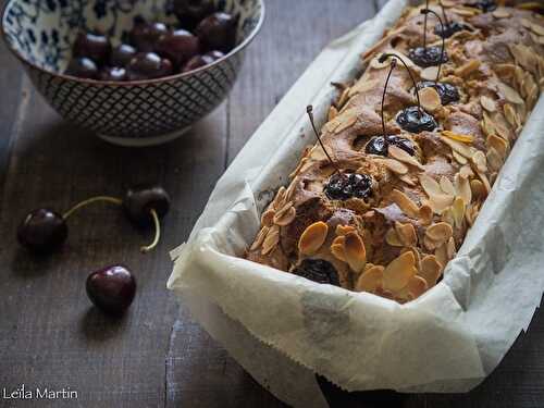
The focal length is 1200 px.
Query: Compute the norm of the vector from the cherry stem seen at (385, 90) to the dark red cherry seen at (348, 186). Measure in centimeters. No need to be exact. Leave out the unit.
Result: 8
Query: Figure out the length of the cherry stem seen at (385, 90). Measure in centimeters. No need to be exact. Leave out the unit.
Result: 4
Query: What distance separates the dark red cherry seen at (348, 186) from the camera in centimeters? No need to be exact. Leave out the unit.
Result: 55
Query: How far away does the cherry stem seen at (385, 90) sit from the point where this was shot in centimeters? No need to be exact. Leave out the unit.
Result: 60
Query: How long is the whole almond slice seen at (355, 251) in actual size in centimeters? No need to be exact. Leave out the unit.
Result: 2
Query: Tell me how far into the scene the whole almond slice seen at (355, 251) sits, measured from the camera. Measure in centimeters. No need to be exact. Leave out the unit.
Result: 53
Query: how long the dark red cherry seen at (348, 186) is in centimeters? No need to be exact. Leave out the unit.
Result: 2
